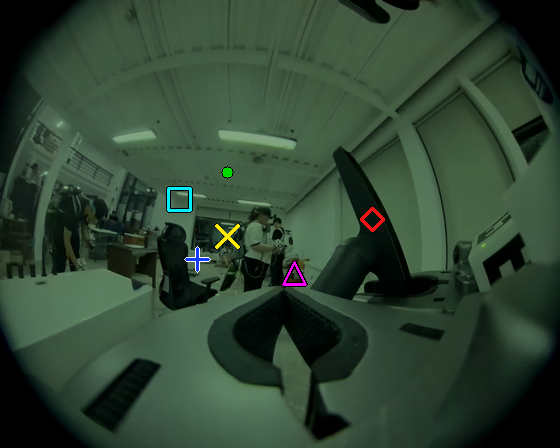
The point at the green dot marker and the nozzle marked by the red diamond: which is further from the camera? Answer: the point at the green dot marker
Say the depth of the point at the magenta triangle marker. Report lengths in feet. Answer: 9.0 ft
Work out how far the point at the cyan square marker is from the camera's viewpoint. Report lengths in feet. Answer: 14.2 ft
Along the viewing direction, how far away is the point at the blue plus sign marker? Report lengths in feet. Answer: 16.1 ft
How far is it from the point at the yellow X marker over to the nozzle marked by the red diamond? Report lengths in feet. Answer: 17.0 ft
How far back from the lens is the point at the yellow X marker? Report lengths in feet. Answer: 15.7 ft
